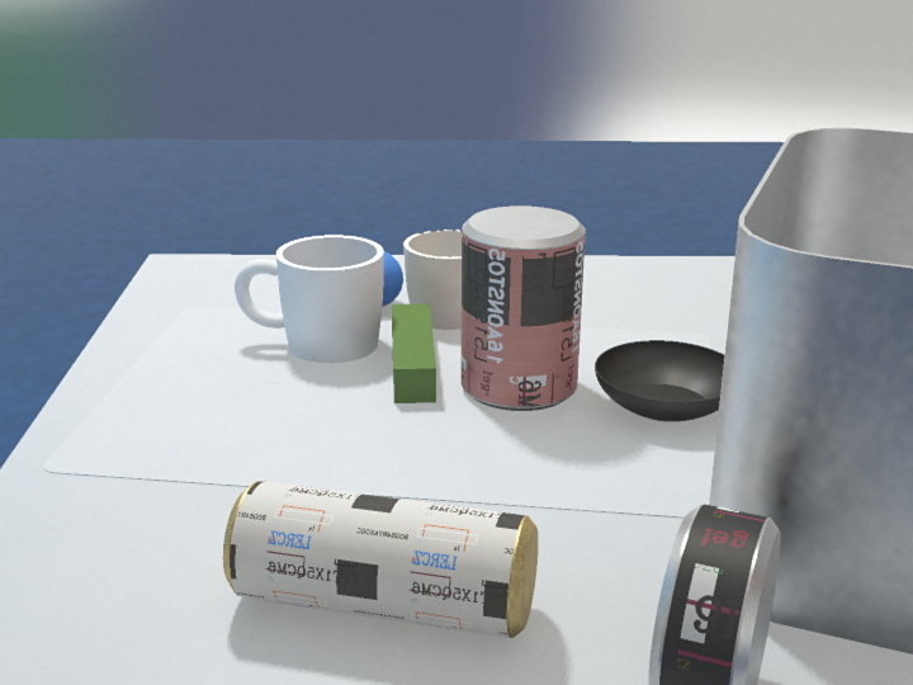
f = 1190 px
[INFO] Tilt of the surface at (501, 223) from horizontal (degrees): 0
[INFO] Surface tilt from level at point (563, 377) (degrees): 90
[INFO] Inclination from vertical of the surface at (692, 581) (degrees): 50
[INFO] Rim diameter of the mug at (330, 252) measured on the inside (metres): 0.06
